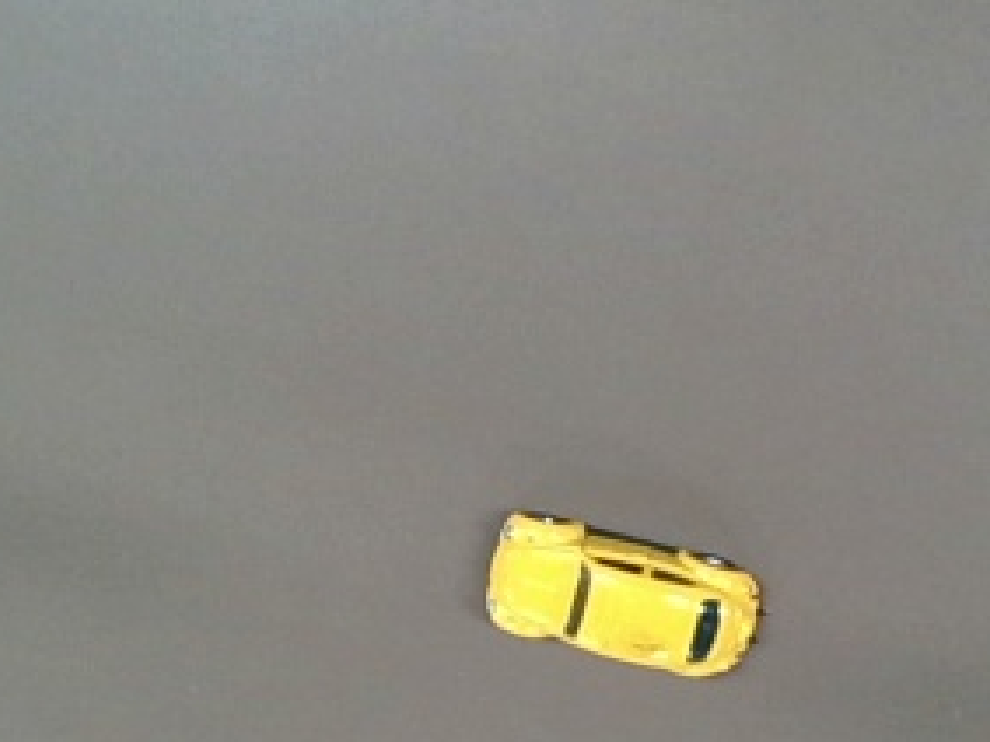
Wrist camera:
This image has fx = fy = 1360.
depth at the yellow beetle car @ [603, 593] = 51.1 cm
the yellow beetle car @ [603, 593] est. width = 4.6 cm
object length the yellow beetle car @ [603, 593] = 10.6 cm
